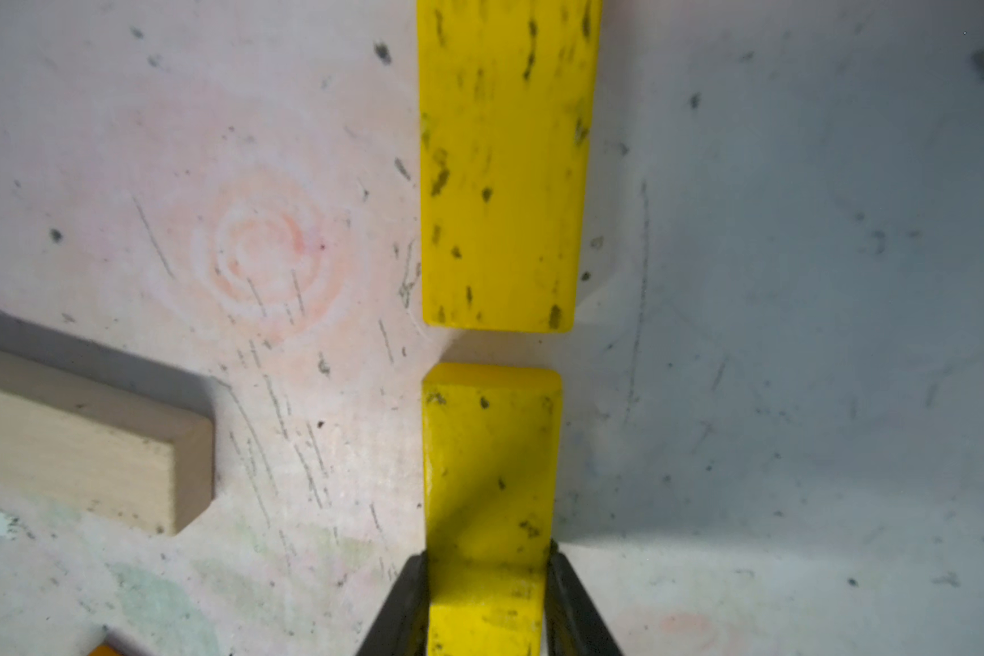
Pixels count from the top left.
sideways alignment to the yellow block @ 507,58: right 0.2 inches
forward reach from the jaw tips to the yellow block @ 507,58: 0.5 inches
